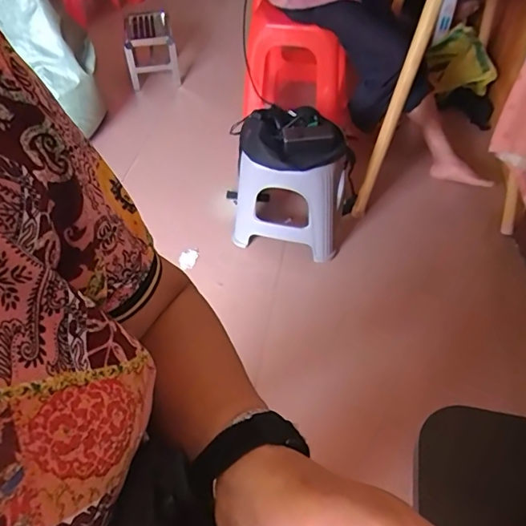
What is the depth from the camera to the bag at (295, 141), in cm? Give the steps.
Edges: (230, 133), (342, 133)
Physical span parallel to the image plane ≈ 29.0 cm
Span in pixels = 342 − 230 = 112 px
Focal length ≈ 470 px
Distance from the camera = focal length × physical span / span in pixels = 470 × 29.0 / 112 = 121.7 cm
